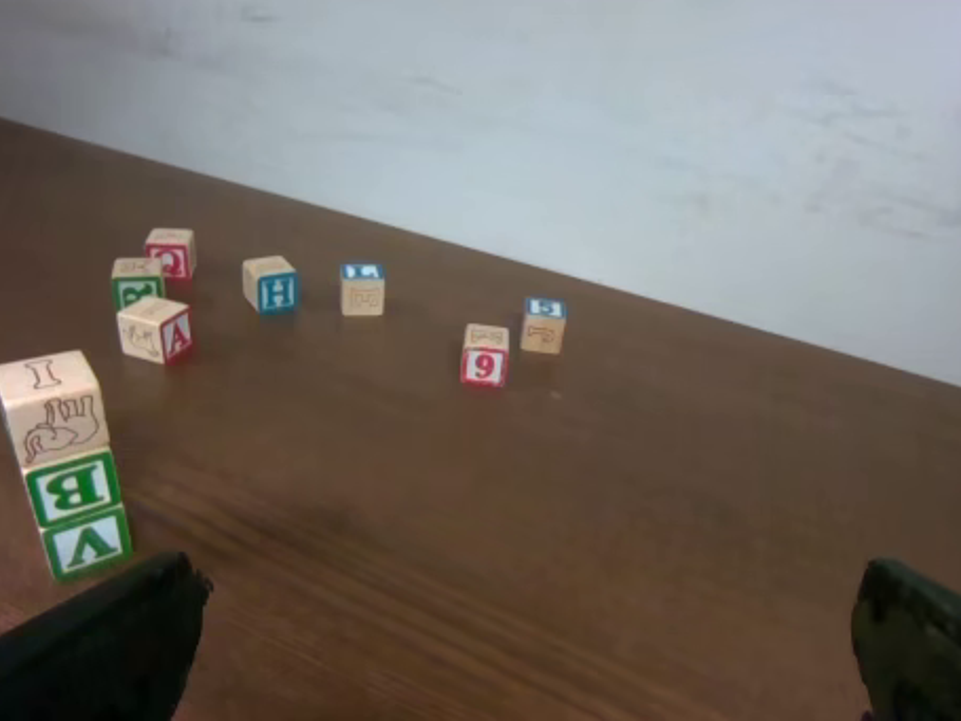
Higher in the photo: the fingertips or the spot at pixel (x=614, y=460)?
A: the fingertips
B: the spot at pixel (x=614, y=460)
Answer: B
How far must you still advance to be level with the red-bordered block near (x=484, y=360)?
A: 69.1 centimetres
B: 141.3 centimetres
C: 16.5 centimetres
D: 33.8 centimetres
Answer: D
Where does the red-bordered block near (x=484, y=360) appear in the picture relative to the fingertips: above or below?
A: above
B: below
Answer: A
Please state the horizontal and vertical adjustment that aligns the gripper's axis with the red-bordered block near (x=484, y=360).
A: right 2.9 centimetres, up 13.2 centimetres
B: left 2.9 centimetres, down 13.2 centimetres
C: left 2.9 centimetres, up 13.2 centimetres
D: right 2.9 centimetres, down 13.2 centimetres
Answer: B
